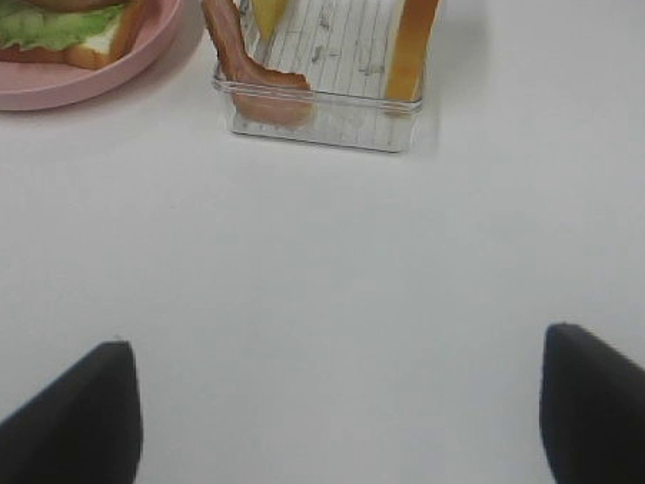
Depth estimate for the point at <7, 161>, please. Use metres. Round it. Maybe 0.45 metres.
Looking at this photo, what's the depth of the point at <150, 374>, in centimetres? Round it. About 37 centimetres.
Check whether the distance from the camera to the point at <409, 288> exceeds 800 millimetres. No.
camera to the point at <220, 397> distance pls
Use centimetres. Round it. Somewhere near 36 centimetres.
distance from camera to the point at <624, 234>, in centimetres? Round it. Roughly 43 centimetres.
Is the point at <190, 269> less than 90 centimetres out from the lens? Yes.
